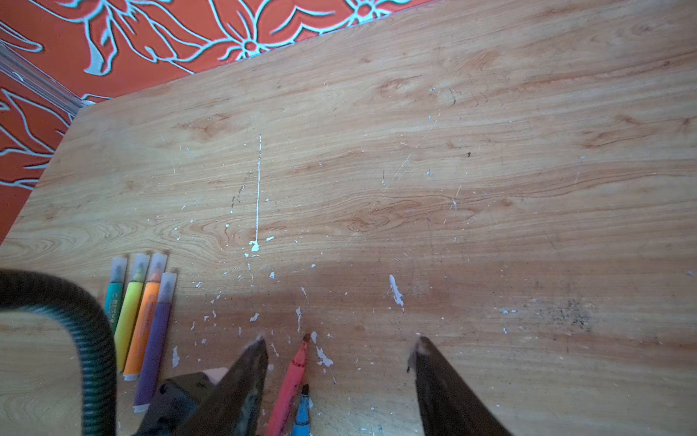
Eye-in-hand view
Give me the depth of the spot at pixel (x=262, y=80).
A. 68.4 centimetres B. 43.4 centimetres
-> B.
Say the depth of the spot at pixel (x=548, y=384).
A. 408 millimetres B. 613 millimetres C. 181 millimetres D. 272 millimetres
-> C.
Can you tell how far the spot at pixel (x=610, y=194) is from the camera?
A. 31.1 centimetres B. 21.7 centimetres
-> B.
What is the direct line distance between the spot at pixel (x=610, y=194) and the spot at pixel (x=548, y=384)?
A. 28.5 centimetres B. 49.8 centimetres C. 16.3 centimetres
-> C.
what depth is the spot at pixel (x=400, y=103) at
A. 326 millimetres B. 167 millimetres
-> A.
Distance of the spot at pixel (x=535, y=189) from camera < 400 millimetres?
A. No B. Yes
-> B.
